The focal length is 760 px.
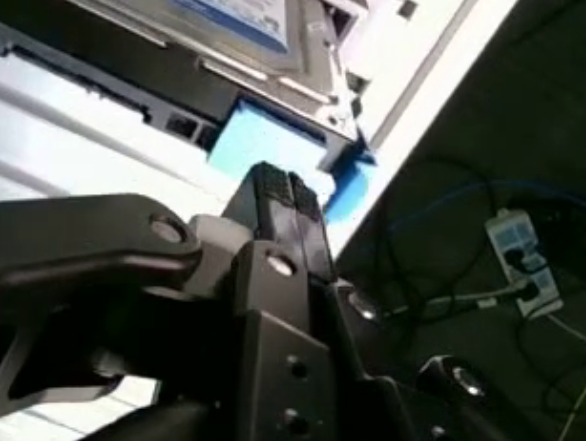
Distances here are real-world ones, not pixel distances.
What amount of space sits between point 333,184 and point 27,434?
35.8cm

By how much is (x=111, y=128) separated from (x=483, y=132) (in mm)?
1000

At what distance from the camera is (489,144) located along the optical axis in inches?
50.85

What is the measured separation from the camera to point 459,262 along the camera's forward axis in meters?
1.408

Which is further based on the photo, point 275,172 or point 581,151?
point 581,151

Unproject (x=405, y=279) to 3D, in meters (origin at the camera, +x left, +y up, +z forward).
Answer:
(-0.207, -0.112, 1.425)

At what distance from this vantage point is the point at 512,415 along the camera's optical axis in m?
0.118

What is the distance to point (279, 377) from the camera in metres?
0.090

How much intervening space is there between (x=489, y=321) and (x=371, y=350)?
1.413 meters

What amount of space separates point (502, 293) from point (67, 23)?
1332 mm

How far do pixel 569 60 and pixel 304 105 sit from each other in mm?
1123

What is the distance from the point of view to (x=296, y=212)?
0.519ft

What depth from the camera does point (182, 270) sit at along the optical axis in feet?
0.367

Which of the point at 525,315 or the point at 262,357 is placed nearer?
the point at 262,357

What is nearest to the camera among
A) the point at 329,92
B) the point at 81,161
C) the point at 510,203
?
the point at 329,92

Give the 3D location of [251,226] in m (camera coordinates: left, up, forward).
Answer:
(0.008, -0.001, 0.147)

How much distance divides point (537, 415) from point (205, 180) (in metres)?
1.409

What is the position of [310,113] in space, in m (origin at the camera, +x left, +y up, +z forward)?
(-0.004, 0.028, 0.200)

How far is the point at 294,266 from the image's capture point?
0.131 metres

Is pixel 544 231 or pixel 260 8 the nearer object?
pixel 260 8

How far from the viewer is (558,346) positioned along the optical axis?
4.956ft

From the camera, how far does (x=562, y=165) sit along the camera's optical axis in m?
1.311

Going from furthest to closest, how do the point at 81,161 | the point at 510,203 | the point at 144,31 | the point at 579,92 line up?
the point at 510,203, the point at 579,92, the point at 81,161, the point at 144,31
